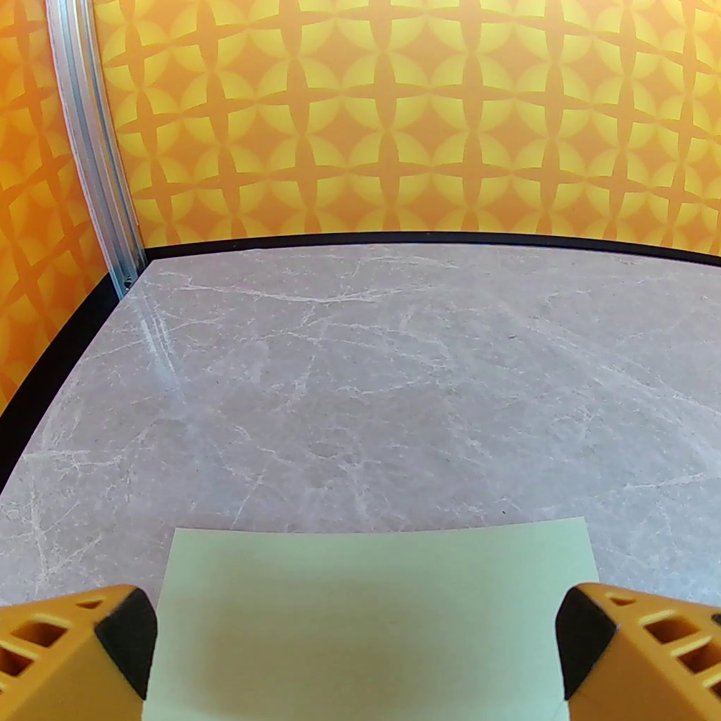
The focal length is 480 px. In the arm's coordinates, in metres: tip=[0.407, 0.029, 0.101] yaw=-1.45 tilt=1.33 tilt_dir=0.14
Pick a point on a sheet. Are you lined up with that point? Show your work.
Sheet: at (372, 578)
Spot straight below the gripper: (341, 679)
Gap right in the picture ≈ 0.014 m
Gap up in the picture ≈ 0.045 m
Picture right, in the arm's axes = (cos(yaw), sin(yaw)) = (cos(-1.45), sin(-1.45)) = (0.121, -0.993)
Picture up, in the arm's axes = (-sin(yaw), cos(yaw)) = (0.993, 0.121)
Move = gap right · picture right + gap up · picture up = 0.014 · (0.121, -0.993) + 0.045 · (0.993, 0.121) = (0.046, -0.008) m
New position = tip + move = (0.407, 0.029) + (0.046, -0.008) = (0.453, 0.021) m
Distance to move = √(0.046² + (-0.008)²) = 0.047 m
Lined up (within 0.02 m)? 0.047 ≥ 0.02, so no
